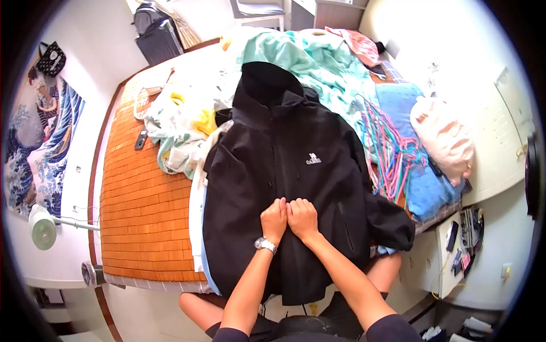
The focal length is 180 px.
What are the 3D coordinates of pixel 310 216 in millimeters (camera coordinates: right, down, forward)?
(115, 123, 510)

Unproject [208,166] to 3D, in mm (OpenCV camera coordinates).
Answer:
(-227, -32, 596)

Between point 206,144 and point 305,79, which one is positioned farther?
point 305,79

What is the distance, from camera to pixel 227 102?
69.3cm

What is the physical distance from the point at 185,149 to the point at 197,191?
0.550 ft

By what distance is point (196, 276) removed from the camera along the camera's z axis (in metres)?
0.516

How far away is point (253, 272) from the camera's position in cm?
38.2

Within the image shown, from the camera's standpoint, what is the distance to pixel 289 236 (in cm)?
51.4

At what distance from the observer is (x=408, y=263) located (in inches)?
28.79

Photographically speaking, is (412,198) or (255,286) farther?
(412,198)

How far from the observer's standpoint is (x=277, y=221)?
1.641 ft

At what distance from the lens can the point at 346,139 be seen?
55.2 cm

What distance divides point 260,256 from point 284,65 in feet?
2.699

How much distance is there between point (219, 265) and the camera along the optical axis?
48.6 cm

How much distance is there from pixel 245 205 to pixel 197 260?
0.897 feet

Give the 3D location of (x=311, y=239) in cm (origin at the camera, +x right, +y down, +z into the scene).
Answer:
(11.3, 18.1, 47.3)

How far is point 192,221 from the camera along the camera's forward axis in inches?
22.28

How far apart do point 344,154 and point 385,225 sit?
0.276 m

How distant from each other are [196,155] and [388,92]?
0.936 metres

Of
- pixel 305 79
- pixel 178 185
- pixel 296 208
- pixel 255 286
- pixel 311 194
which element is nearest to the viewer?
pixel 255 286

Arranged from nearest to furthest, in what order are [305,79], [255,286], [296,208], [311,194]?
[255,286]
[296,208]
[311,194]
[305,79]

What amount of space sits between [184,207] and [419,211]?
0.959 m

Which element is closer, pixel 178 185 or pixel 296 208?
pixel 296 208
